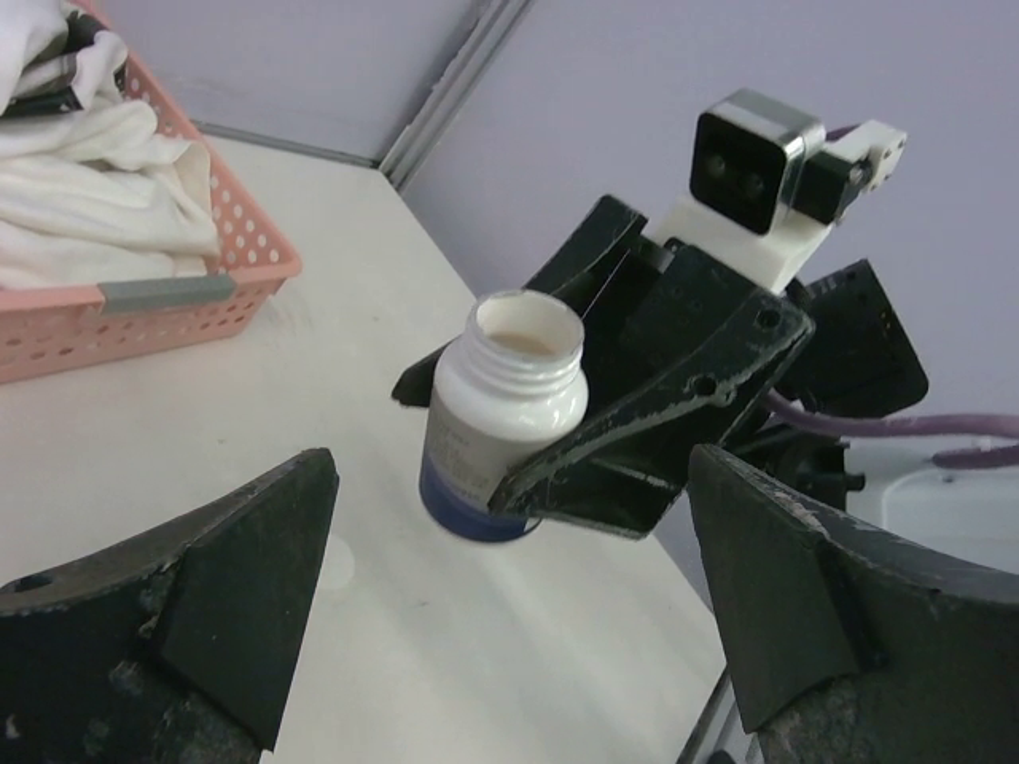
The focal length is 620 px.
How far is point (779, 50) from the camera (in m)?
0.597
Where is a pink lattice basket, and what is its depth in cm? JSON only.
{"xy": [54, 330], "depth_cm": 31.9}
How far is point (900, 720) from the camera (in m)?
0.069
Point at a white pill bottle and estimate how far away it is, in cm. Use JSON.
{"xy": [511, 385], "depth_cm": 17.8}
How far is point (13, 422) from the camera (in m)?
0.323
